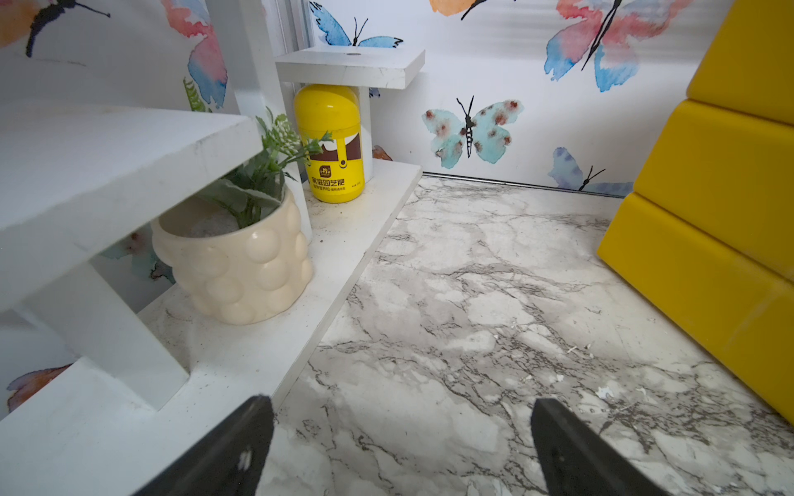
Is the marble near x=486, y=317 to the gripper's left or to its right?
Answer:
The marble near x=486, y=317 is positioned to the gripper's right.
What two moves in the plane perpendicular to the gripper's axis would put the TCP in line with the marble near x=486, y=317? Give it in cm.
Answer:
Aligning the claw with the marble near x=486, y=317 in the gripper's frame takes 7.7 cm right and 7.4 cm down.
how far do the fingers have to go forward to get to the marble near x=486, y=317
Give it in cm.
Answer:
Along the gripper's pointing direction, the marble near x=486, y=317 lies ahead of the fingertips by 13.7 cm.
